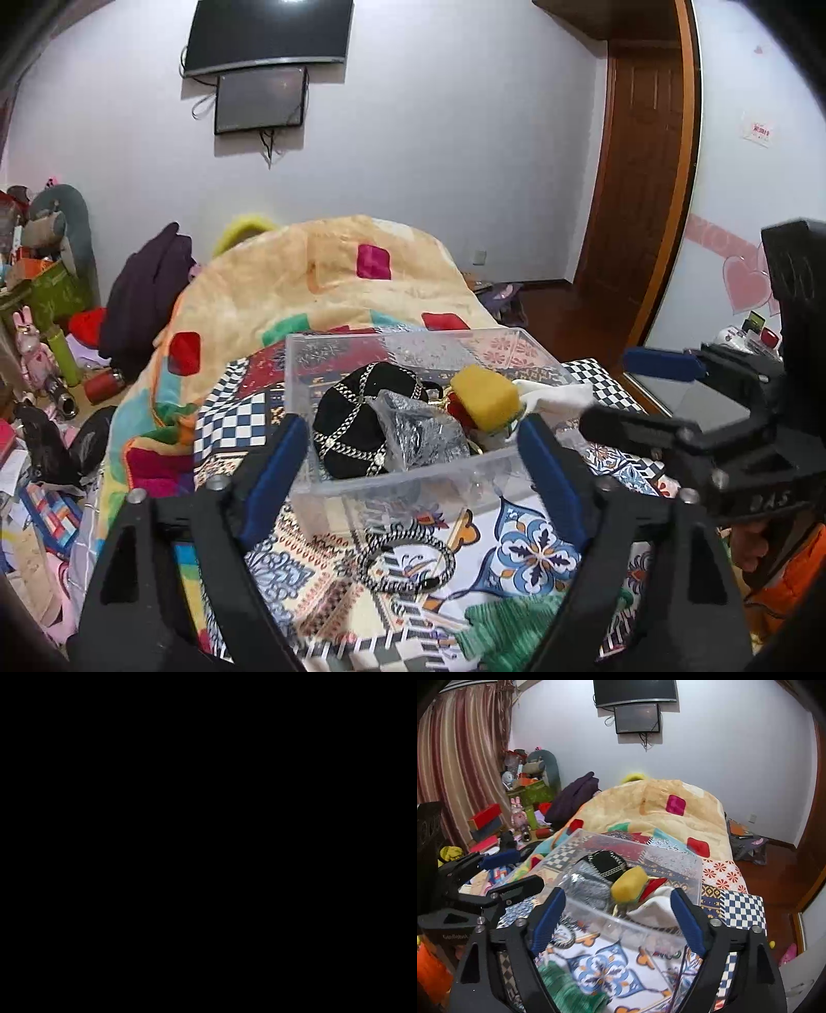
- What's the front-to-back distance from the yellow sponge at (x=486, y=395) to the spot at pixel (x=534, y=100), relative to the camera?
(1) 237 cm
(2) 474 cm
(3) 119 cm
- (3)
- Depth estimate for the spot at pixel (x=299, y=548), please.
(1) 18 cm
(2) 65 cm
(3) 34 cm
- (1)
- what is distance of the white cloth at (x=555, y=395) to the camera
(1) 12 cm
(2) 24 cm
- (2)
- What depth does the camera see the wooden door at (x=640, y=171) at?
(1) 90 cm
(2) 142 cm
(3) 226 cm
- (2)
